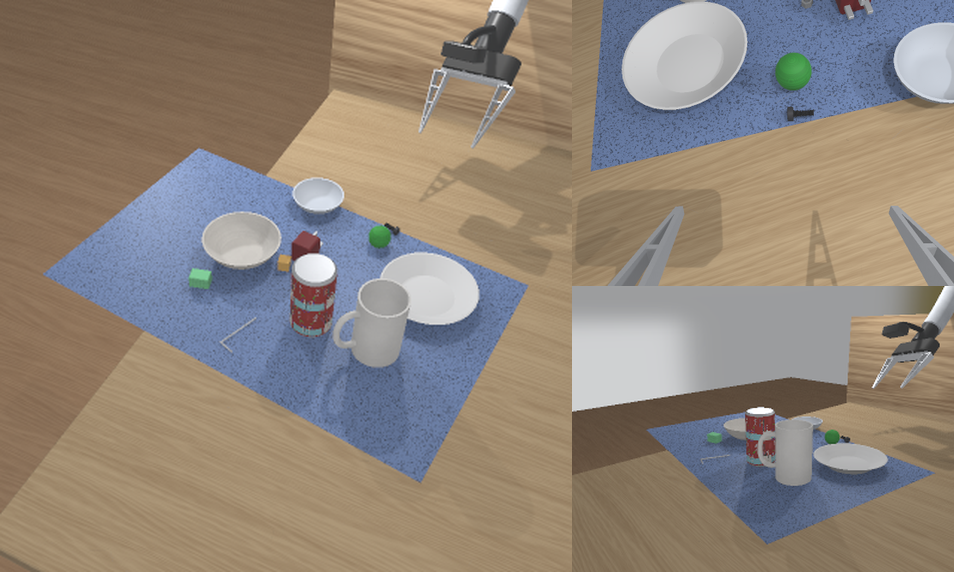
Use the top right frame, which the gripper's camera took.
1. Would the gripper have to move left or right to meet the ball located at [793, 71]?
Right.
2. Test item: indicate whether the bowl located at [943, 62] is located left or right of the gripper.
Right.
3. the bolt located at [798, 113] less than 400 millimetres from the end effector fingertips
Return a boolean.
True
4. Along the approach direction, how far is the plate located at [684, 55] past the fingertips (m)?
0.267 metres.
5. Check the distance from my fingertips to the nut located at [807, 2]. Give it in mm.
319 millimetres.
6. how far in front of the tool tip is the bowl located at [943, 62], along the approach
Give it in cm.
19.4 centimetres.
